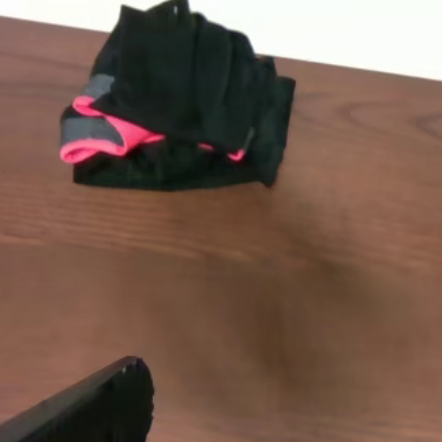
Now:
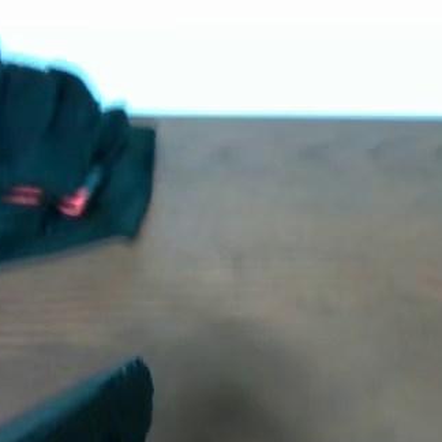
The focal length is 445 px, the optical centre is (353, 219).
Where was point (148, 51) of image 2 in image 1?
[299, 9]
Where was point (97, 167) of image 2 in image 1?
[253, 127]
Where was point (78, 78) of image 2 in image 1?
[245, 42]
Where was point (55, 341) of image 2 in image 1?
[215, 256]
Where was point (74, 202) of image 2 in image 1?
[236, 155]
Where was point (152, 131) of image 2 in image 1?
[292, 82]
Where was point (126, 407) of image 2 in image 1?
on the gripper
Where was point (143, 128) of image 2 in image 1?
[286, 79]
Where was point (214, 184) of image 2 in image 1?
[336, 142]
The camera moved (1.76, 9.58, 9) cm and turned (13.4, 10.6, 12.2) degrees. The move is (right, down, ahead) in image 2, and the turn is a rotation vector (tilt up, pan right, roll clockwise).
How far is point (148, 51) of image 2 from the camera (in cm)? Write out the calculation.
Same point in image 1: (299, 9)
Lens distortion: small
With the camera's turn undone = (299, 9) rotated by (-13.4, -10.6, -12.2) degrees = (188, 142)
Shift in y = 142 - 51 = 91 px
Pixels from centre = 142 - 219 = -77 px
Depth = (focal length * move down - pixels from centre * move ahead) / shift = (445 * 9.58 - (-77) * 9) / 91 = (4263.1 - (-693)) / 91 = 4956.1 / 91 = 54.5 cm
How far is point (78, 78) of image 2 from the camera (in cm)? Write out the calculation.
Same point in image 1: (245, 42)
Lens distortion: small
With the camera's turn undone = (245, 42) rotated by (-13.4, -10.6, -12.2) degrees = (137, 181)
Shift in y = 181 - 78 = 103 px
Pixels from centre = 181 - 219 = -38 px
Depth = (focal length * move down - pixels from centre * move ahead) / shift = (445 * 9.58 - (-38) * 9) / 103 = (4263.1 - (-342)) / 103 = 4605.1 / 103 = 44.7 cm
